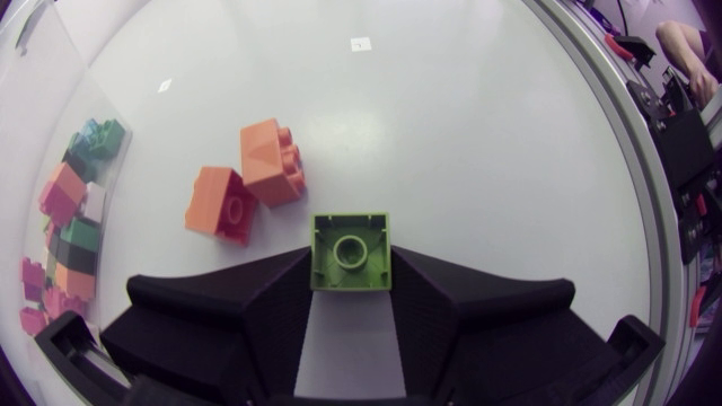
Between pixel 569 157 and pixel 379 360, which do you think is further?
pixel 569 157

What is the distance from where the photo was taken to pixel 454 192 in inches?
4.95

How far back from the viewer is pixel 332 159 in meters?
0.140

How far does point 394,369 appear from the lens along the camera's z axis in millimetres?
94

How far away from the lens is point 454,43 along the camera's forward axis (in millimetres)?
175

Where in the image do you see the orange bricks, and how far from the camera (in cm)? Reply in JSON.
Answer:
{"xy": [271, 161], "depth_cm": 10.6}

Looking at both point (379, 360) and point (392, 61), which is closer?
point (379, 360)

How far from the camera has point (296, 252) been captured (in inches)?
3.57

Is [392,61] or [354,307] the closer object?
[354,307]

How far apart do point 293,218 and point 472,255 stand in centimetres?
9.2

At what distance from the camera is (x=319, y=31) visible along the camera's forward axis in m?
0.193

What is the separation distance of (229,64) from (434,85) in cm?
16.9

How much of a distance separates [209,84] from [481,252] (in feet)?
0.753

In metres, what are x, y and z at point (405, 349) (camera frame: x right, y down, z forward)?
(0.018, 0.055, 0.071)

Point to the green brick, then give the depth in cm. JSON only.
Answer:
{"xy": [351, 248], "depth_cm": 10.4}

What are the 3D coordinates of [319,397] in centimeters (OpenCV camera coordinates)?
(-1.5, 10.2, 9.0)

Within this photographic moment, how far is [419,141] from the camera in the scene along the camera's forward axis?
0.140 meters

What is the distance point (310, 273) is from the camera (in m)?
0.095

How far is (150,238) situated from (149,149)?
0.079 metres
